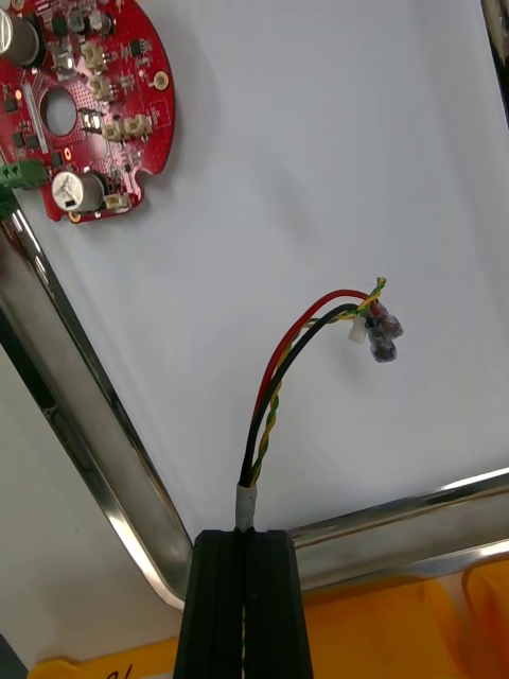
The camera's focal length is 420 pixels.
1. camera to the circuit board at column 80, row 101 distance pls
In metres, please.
~0.172 metres
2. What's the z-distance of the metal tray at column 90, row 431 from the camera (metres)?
~0.203 metres
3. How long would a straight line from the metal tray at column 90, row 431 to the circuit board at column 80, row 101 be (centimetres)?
~14.7 centimetres
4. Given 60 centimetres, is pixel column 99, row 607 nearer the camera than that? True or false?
true
